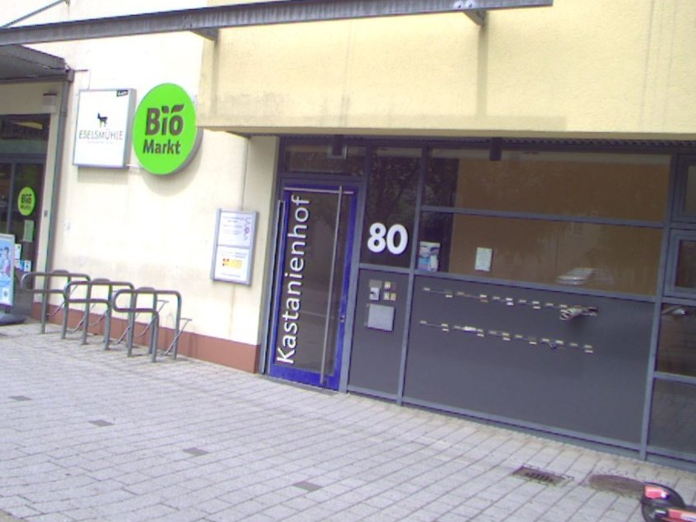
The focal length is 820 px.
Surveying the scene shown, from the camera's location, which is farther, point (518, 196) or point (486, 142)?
point (518, 196)

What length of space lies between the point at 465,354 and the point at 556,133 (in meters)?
2.38

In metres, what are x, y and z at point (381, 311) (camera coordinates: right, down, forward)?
(0.35, 0.52, 8.69)

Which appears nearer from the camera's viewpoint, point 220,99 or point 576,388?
point 576,388

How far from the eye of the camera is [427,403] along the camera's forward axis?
8.40 m

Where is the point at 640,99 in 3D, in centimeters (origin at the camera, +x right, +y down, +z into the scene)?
(233, -125, 673)

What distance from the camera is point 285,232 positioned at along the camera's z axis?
933 cm

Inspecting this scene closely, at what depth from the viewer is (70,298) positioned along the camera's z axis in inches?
428

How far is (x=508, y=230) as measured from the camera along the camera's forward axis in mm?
9671

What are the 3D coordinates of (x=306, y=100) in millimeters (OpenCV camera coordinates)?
(-426, -1551, 8186)

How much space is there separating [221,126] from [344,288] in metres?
2.13

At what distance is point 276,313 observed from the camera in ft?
30.6

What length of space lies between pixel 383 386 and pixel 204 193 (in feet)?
10.5

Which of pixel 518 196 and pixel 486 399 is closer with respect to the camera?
pixel 486 399

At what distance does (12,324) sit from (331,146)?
5053 mm

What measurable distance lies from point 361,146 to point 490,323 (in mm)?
2288

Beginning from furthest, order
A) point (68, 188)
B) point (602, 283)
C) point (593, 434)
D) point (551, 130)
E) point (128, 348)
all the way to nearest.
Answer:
point (68, 188) > point (128, 348) > point (602, 283) > point (593, 434) > point (551, 130)

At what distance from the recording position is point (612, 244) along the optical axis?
29.9 feet

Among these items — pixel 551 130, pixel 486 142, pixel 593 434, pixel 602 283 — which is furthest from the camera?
pixel 602 283

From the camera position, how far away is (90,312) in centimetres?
1027

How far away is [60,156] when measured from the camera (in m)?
11.1

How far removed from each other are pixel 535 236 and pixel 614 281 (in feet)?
3.26

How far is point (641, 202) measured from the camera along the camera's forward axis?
8953mm
